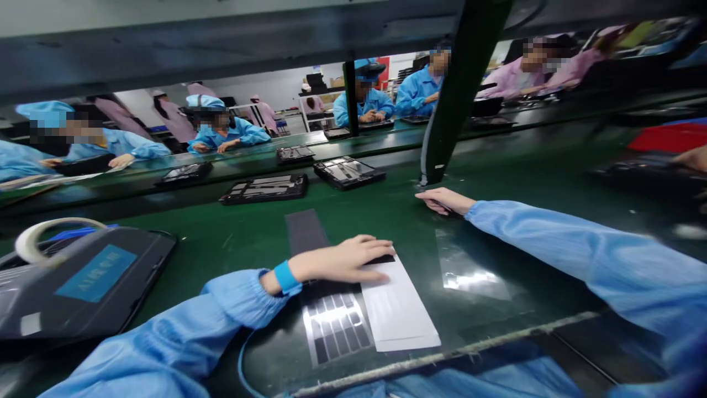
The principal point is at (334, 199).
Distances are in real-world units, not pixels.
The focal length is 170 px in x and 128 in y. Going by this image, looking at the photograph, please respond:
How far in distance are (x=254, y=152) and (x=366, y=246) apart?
1241 mm

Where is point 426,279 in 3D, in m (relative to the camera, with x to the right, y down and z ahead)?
(0.138, 0.160, 0.258)

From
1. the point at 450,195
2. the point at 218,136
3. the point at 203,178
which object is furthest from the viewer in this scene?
the point at 218,136

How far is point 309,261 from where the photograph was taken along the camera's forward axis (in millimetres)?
223

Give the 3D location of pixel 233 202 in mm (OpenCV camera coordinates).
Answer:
(-299, 12, 505)

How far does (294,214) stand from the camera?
425 mm

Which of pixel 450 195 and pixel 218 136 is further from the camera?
pixel 218 136

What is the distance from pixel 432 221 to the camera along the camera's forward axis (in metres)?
0.35

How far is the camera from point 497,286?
0.754 feet

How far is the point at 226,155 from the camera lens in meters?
1.13

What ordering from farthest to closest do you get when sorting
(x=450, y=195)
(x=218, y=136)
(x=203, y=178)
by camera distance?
(x=218, y=136)
(x=203, y=178)
(x=450, y=195)

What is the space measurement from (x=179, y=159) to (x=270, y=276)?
5.435 ft

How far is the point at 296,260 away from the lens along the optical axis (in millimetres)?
228

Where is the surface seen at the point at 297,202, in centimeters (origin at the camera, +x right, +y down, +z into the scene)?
(-10.3, 0.9, 47.3)

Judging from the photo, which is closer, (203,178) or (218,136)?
(203,178)

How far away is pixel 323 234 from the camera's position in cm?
35.5

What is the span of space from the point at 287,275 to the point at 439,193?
1.084 feet

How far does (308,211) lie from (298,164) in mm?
389

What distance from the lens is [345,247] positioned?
9.77 inches

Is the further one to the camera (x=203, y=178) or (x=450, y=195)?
(x=203, y=178)

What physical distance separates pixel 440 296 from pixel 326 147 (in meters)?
1.61

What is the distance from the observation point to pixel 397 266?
0.27m

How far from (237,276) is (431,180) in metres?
0.48
